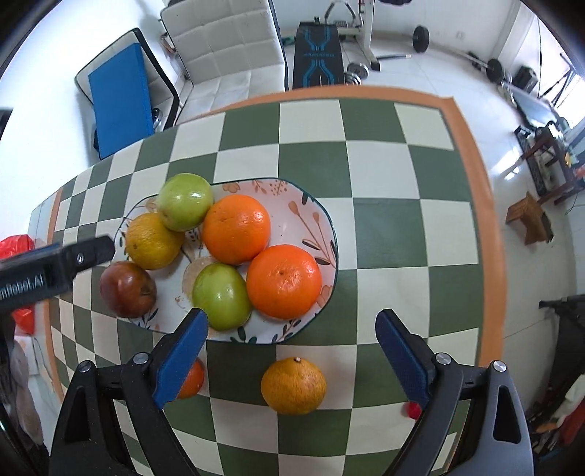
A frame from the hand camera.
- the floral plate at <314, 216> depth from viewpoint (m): 0.208
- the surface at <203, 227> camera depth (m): 0.192
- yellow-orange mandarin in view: yes
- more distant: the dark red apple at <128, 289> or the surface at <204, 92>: surface at <204, 92>
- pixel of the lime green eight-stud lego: lime green eight-stud lego not found
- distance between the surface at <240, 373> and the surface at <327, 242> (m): 0.165
